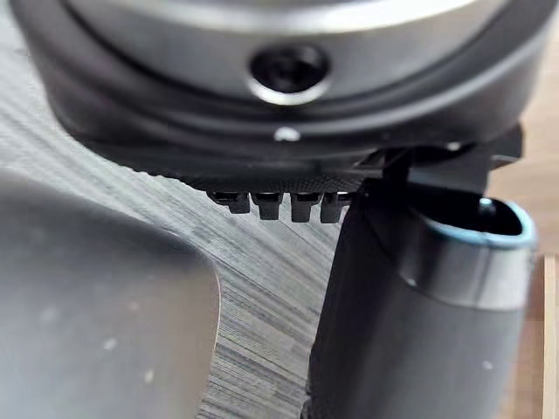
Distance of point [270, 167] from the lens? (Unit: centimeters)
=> 6.3
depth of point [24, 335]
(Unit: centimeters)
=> 7.6
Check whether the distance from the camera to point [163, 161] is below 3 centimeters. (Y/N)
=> N.
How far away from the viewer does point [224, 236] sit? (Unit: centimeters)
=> 55.0
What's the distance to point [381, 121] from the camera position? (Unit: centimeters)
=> 5.0
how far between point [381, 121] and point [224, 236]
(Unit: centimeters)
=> 52.7
